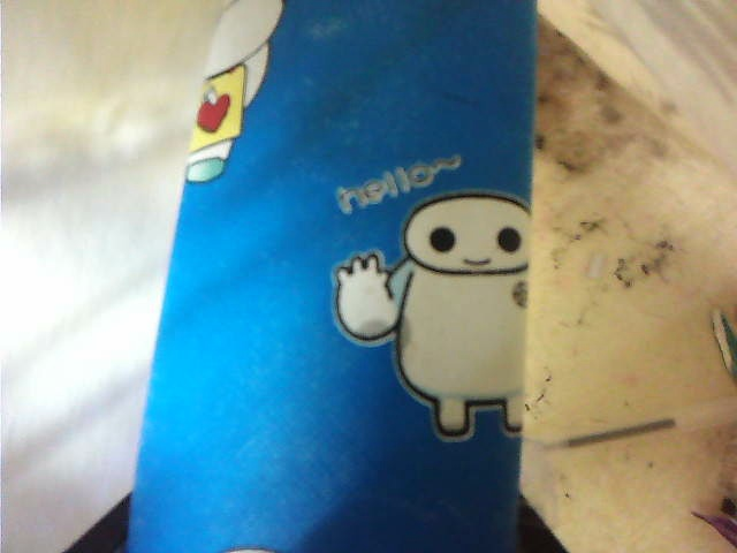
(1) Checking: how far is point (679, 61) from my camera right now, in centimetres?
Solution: 25.2
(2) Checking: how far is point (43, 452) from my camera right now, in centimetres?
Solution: 30.9
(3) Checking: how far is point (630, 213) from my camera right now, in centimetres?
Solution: 24.5
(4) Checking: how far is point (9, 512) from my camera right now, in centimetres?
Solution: 30.0
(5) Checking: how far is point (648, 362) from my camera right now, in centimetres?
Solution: 22.6
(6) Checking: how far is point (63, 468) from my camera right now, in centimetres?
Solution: 30.1
